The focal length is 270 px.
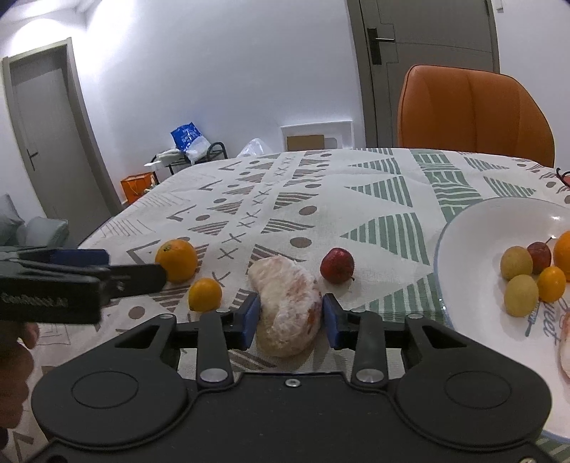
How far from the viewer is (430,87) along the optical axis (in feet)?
1.68

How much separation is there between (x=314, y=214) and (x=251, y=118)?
1610 millimetres

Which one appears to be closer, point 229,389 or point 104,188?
point 229,389

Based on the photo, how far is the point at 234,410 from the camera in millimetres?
45

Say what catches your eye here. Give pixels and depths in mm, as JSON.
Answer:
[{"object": "patterned tablecloth", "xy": [374, 199], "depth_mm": 266}, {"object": "red fruit", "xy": [337, 265], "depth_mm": 180}, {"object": "orange chair", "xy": [474, 110], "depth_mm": 520}, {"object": "small orange fruit", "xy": [205, 294], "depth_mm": 179}, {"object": "bigger orange", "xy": [177, 261], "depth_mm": 206}, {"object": "white plate", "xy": [463, 228], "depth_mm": 159}]

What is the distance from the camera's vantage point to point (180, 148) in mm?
1692

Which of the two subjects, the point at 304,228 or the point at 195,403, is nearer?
the point at 195,403

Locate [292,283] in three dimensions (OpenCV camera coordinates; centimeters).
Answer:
(0.0, 2.7, 14.4)

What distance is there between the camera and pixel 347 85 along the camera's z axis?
1.36 meters

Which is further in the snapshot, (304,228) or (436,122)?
(436,122)

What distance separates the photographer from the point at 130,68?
1.57m

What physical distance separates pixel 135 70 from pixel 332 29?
158.1 centimetres

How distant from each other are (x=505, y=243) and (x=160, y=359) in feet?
0.75

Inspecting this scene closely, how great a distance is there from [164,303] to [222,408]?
0.591ft

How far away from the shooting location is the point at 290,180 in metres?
0.36

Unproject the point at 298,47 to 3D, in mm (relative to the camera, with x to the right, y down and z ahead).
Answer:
(29, -1118, 1297)

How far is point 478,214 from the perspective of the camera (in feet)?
0.55

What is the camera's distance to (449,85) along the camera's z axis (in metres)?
0.51
